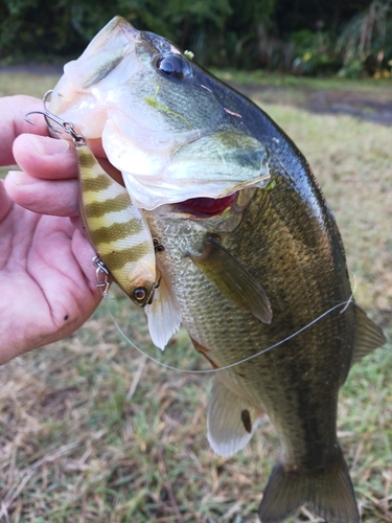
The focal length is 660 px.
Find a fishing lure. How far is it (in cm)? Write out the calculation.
Location: (111, 223)
Opposite edges: (48, 91), (148, 302)
Span in pixels = sqrt((148 - 48)**2 + (302 - 91)**2) = 233 px
Physical span ~ 7.3 cm
Distance = focal length * physical span / span in pixels = 660 * 7.3 / 233 = 20.7 cm
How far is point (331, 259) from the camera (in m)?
0.23
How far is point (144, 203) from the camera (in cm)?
20.3
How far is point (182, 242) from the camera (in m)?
0.21
